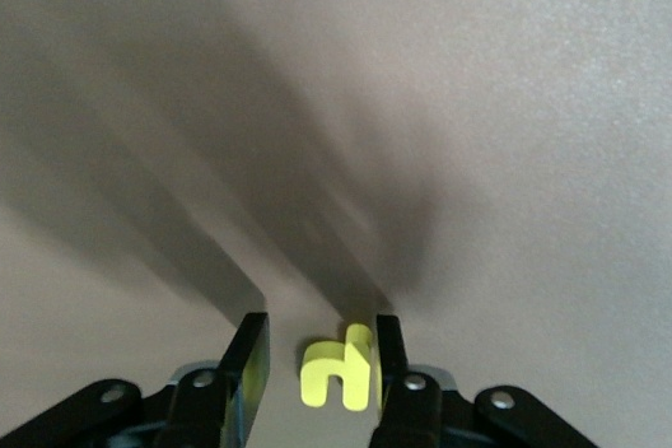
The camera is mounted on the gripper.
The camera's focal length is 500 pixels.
Looking through the camera, the small yellow foam letter is about 16cm away.
